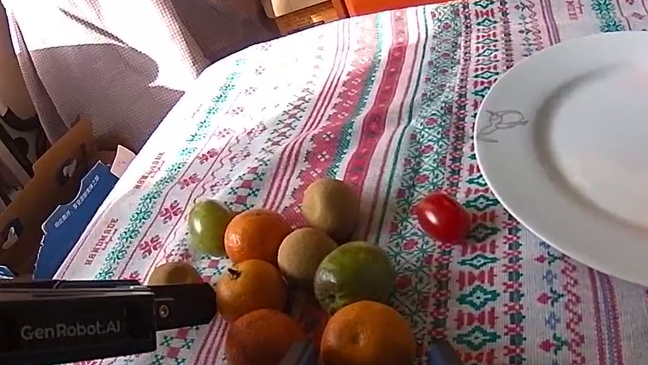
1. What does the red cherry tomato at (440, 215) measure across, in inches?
1.0
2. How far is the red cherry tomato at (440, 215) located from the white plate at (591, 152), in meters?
0.084
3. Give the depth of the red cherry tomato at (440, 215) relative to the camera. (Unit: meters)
0.211
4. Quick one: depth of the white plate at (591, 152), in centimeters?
22.1
